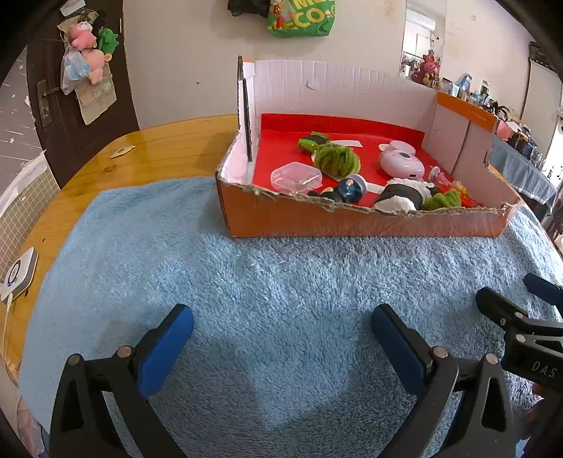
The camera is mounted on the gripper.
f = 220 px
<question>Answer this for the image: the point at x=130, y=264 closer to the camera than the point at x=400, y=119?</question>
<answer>Yes</answer>
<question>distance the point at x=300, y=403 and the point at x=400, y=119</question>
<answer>Approx. 35.0 cm</answer>
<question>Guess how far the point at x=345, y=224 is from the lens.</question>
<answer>Approx. 12.5 cm</answer>
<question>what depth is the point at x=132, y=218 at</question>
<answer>Approx. 15.9 cm</answer>
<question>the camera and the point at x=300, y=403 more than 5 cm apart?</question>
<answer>Yes</answer>
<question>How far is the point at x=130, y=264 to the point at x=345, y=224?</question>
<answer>Approx. 14.9 cm</answer>
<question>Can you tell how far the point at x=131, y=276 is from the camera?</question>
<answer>Approx. 12.1 cm</answer>
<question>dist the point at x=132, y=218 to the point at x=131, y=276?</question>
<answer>Approx. 6.7 cm</answer>
